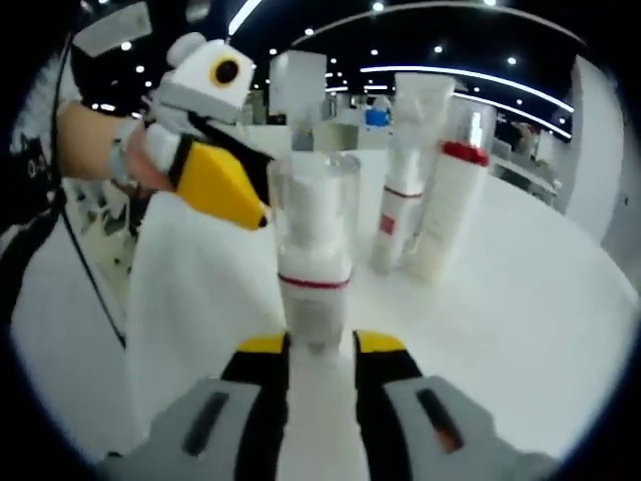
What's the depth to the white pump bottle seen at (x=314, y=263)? Looks like 0.085 m.
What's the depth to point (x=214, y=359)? Looks like 0.117 m.
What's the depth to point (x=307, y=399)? Looks like 0.100 m.
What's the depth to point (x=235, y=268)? Looks like 0.200 m.
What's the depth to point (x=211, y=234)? Looks like 0.251 m.
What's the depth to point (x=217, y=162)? Looks like 0.076 m.
